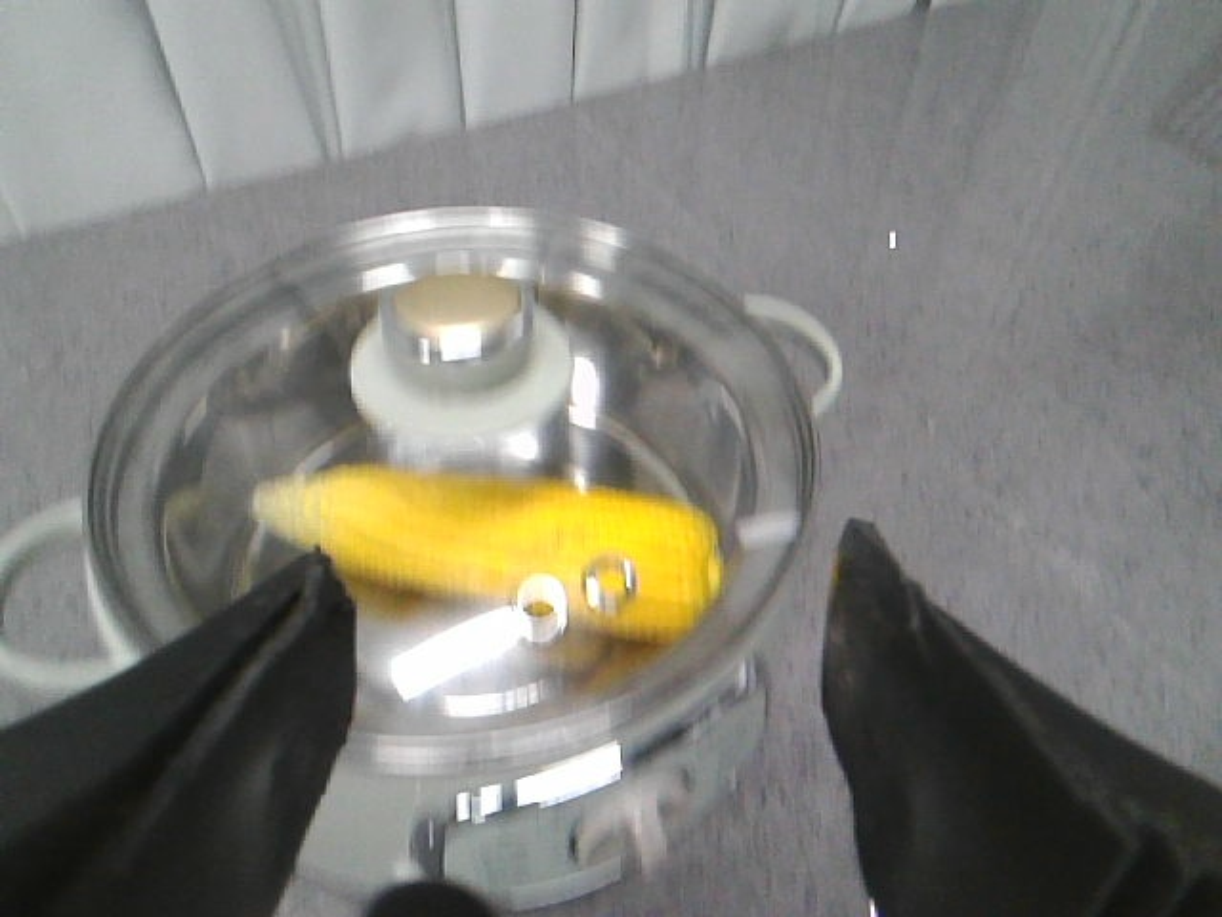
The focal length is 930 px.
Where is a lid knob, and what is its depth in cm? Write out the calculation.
Pixel: (455, 329)
Endpoints: (382, 333), (529, 333)
Span in the image = 529 - 382 = 147 px
Actual span ≈ 4.3 cm
Distance from the camera = focal length · actual span / span in the image = 930 · 4.3 / 147 = 27.2 cm
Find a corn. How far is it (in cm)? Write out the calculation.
Pixel: (405, 530)
Endpoints: (474, 595), (500, 477)
Span in the image = √((500 - 474)² + (595 - 477)²) = 121 px
Actual span ≈ 4.5 cm
Distance from the camera = focal length · actual span / span in the image = 930 · 4.5 / 121 = 34.6 cm
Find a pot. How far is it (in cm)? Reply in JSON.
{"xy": [545, 765], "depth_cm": 25.1}
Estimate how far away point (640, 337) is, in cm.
37.8
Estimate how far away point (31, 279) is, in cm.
56.6
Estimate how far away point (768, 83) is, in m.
0.766
